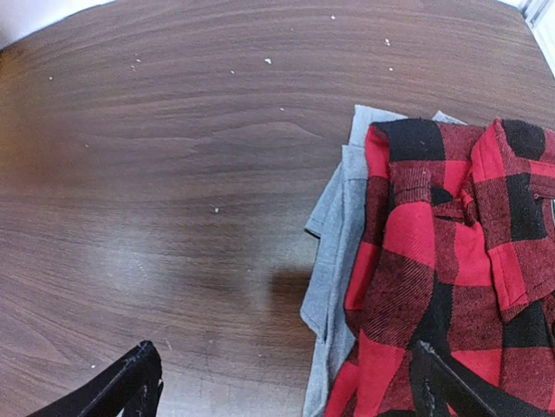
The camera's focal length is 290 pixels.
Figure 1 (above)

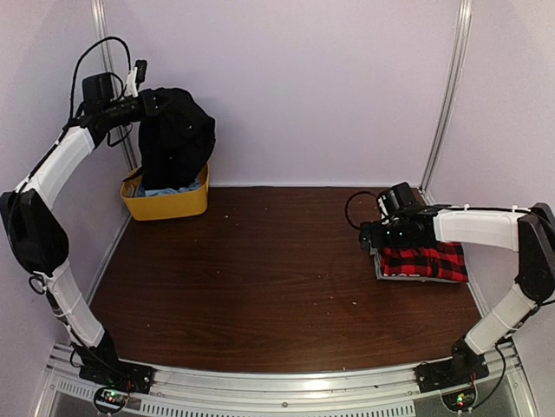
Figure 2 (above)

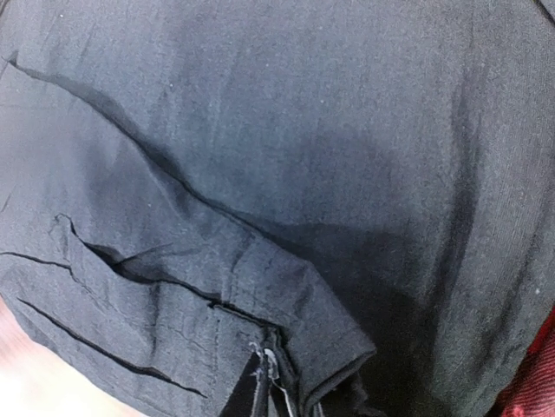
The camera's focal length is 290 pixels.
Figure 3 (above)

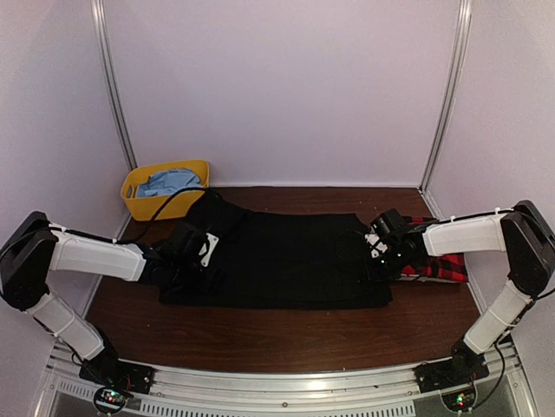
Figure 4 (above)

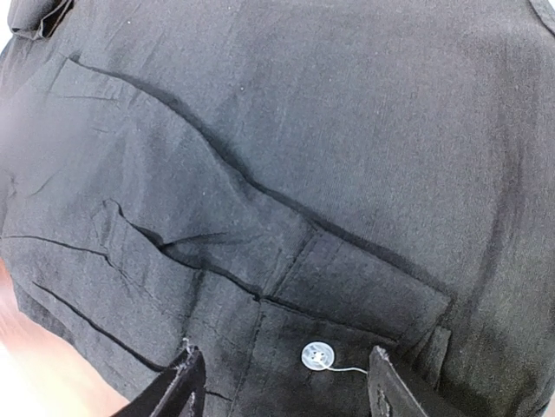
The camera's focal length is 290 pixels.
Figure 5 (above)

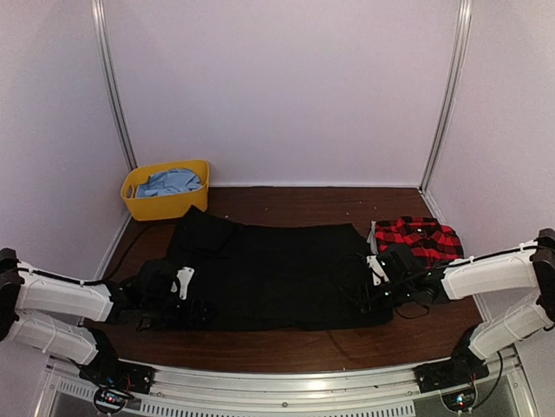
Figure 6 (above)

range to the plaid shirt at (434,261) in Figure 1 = 11 cm
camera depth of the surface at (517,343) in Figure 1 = 11 cm
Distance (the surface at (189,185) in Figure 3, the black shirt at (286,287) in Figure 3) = 5 cm
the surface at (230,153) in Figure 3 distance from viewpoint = 10 cm
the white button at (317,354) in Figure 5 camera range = 10 cm
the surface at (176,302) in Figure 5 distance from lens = 12 cm
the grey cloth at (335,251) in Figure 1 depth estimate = 16 cm
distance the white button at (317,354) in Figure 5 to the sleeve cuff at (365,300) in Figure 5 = 3 cm
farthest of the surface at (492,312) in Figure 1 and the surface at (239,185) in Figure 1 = The surface at (239,185) in Figure 1
